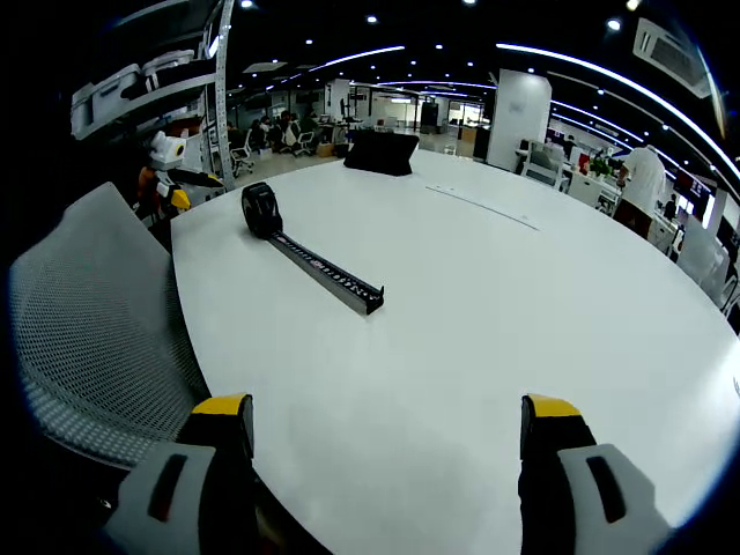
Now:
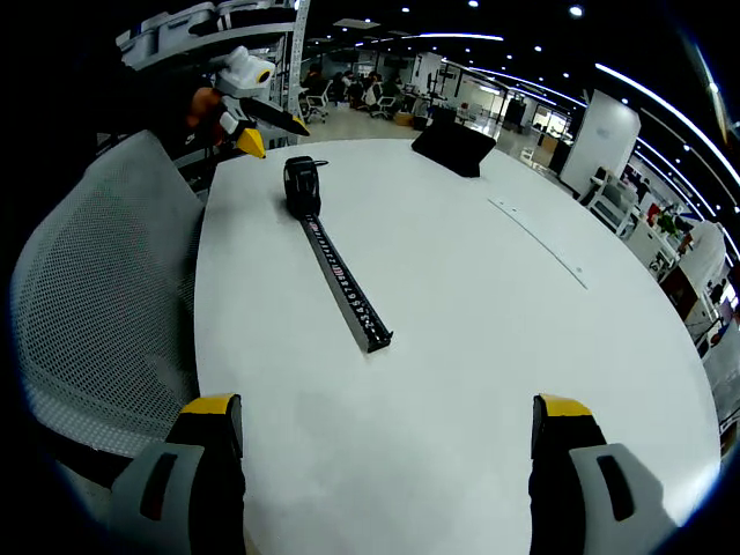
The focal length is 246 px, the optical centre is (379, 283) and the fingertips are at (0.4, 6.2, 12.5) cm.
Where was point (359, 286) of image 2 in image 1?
[339, 268]
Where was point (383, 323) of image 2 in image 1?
[371, 286]
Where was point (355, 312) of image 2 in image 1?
[344, 286]
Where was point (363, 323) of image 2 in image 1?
[355, 291]
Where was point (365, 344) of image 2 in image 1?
[363, 308]
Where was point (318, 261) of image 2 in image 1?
[295, 263]
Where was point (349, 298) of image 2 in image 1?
[335, 279]
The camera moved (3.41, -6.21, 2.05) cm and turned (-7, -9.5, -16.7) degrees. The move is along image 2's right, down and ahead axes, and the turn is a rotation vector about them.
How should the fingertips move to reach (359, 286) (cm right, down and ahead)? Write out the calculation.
Match in image 1: (339, 268)
Lens distortion: small
Corrected for the turn = (339, 268) rotated by (7, 9.5, 16.7) degrees = (390, 233)
Parallax in y = 233 - 286 = -53 px
Pixels from centre = 233 - 283 = -50 px
Depth = (focal length × move down - pixels from centre × move ahead) / parallax = (246 × (-6.21) - (-50) × 2.05) / (-53) = (-1527.66 - (-102.5)) / (-53) = -1425.16 / (-53) = 26.9 cm
Right of the camera = (x - centre x) × depth / focal length = (359 - 379) × 26.9 / 246 = -2.2 cm
Down from the camera = (y - centre y) × depth / focal length = (286 - 283) × 26.9 / 246 = 0.3 cm
From the fingertips = (right, down, depth) - fingertips = (-2.2, 0.3, 26.9) - (0.4, 6.2, 12.5) = (-2.6, -5.9, 14.4) cm
If I closed now, would that point be between the fingertips? no
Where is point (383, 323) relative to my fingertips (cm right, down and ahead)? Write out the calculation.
Match in image 1: (371, 286)
Lens distortion: small
Corrected for the turn = (371, 286) rotated by (7, 9.5, 16.7) degrees = (415, 260)
Parallax in y = 260 - 323 = -63 px
Pixels from centre = 260 - 283 = -23 px
Depth = (focal length × move down - pixels from centre × move ahead) / parallax = (246 × (-6.21) - (-23) × 2.05) / (-63) = (-1527.66 - (-47.15)) / (-63) = -1480.51 / (-63) = 23.5 cm
Right of the camera = (x - centre x) × depth / focal length = (383 - 379) × 23.5 / 246 = 0.4 cm
Down from the camera = (y - centre y) × depth / focal length = (323 - 283) × 23.5 / 246 = 3.8 cm
From the fingertips = (right, down, depth) - fingertips = (0.4, 3.8, 23.5) - (0.4, 6.2, 12.5) = (0.0, -2.4, 11.0) cm
If I closed now, would that point be between the fingertips? no
